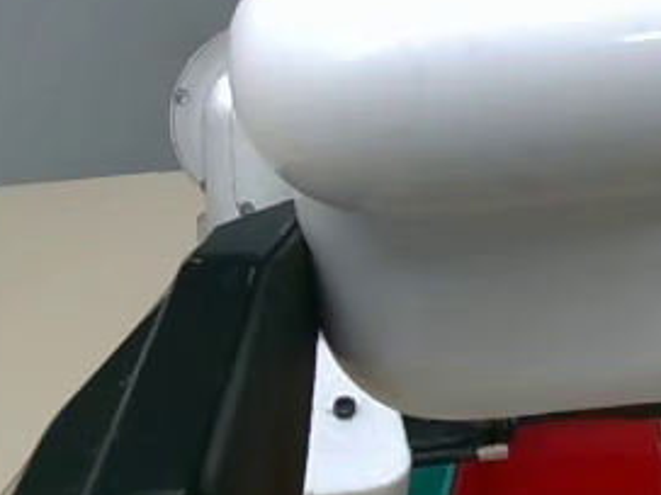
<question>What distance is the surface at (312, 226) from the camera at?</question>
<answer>Approximately 91 mm</answer>
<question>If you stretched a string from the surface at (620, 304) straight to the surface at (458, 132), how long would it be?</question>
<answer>Approximately 26 mm</answer>
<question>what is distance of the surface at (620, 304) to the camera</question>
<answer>Approximately 85 mm</answer>
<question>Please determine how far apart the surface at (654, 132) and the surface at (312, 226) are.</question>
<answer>Approximately 34 mm</answer>
